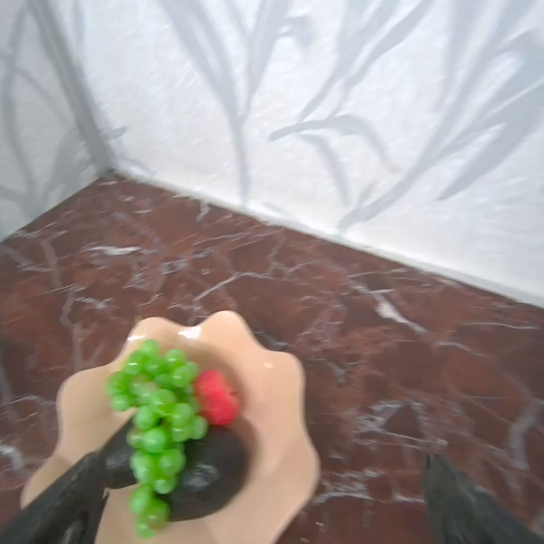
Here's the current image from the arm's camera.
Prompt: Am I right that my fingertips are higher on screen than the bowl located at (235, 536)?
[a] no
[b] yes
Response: b

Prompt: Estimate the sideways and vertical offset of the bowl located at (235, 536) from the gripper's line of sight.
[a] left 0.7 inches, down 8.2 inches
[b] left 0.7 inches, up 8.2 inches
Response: a

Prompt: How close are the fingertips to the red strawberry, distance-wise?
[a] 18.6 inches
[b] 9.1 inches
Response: b

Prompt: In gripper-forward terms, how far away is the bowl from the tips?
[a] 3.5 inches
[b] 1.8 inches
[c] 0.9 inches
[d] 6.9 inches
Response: a

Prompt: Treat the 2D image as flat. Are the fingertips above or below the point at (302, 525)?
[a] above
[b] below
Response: a

